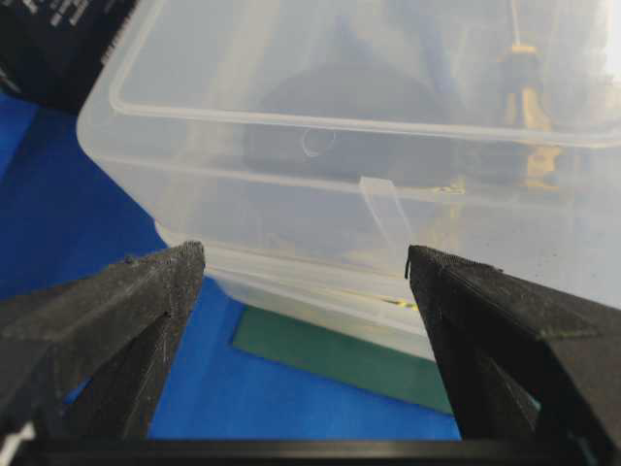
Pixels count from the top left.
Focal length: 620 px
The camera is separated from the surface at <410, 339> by 25 cm.
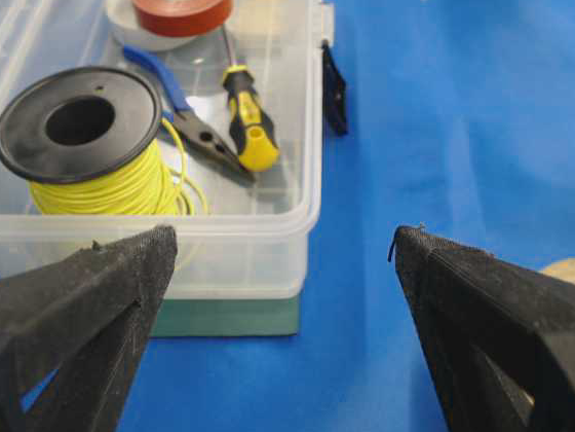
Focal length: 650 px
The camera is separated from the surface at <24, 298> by 10 cm.
